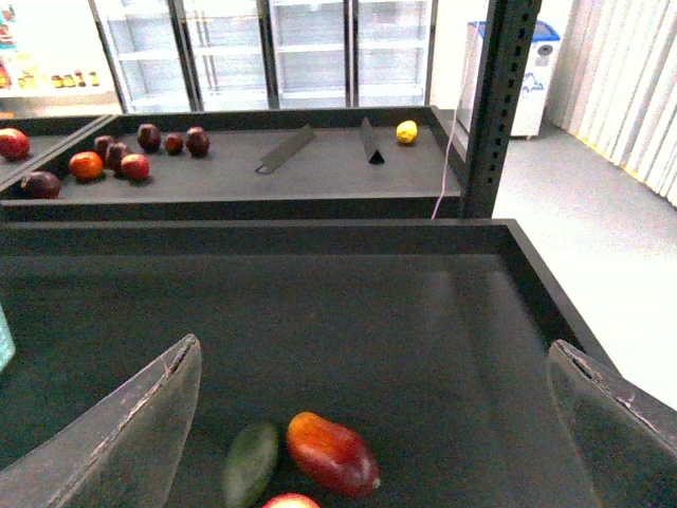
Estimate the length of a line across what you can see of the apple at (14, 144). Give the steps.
Real size ≈ 9.6 cm
Endpoints: (14, 129), (14, 160)
Size in the image = 160 - 129 = 31 px
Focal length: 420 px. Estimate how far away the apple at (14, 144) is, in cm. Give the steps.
Distance = focal length × real size / size in the image = 420 × 9.6 / 31 = 130.1 cm
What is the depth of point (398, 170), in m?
1.19
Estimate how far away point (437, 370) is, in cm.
60.3
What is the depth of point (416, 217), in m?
0.93
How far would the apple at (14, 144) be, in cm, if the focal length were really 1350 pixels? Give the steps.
Distance = focal length × real size / size in the image = 1350 × 9.6 / 31 = 418.1 cm
